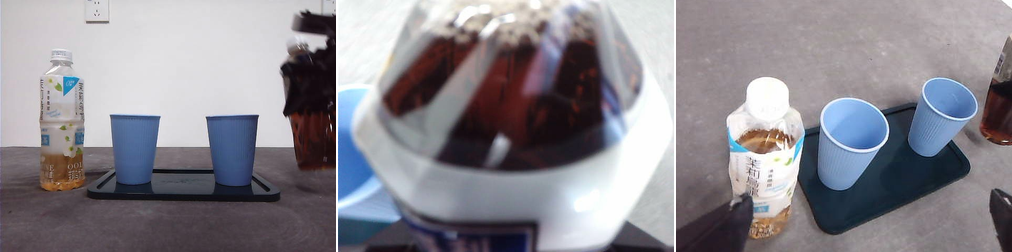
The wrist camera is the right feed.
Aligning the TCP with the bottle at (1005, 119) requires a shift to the right.
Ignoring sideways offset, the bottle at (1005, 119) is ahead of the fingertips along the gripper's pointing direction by 15 inches.
